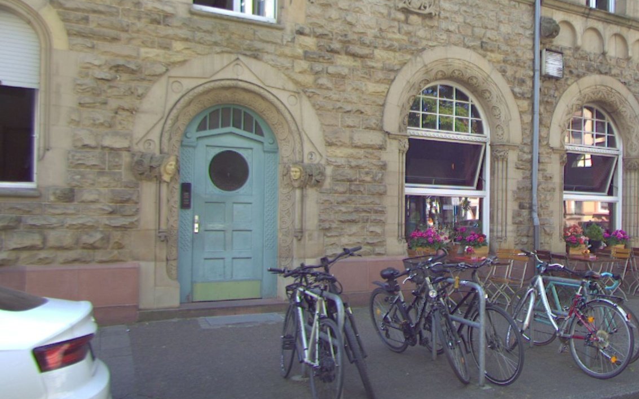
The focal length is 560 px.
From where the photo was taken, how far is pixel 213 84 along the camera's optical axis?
801cm

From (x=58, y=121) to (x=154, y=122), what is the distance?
3.48ft

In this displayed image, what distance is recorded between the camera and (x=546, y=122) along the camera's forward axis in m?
9.90

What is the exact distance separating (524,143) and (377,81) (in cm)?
311

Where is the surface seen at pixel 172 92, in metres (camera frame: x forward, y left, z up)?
(7.78, 1.90, 1.35)

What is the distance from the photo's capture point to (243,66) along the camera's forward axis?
320 inches

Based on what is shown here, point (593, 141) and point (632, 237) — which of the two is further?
point (593, 141)

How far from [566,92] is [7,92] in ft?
35.5

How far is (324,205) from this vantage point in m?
8.46

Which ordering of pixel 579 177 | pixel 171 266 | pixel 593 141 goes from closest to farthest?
pixel 171 266
pixel 593 141
pixel 579 177

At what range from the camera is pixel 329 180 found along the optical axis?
8465 mm

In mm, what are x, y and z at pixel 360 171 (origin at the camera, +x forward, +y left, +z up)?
(8600, -651, 421)

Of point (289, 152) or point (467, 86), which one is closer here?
point (289, 152)

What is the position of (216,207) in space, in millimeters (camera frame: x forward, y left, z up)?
(8400, 1446, -109)

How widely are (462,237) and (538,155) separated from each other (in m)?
2.15

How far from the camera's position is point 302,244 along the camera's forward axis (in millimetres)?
8314

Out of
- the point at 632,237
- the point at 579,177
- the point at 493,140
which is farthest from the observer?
the point at 579,177

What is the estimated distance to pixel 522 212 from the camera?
973 cm

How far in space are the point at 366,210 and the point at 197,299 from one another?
2.74m

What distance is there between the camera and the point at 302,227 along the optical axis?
8311mm

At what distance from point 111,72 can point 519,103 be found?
652cm

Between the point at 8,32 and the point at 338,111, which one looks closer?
the point at 8,32

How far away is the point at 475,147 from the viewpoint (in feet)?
33.0
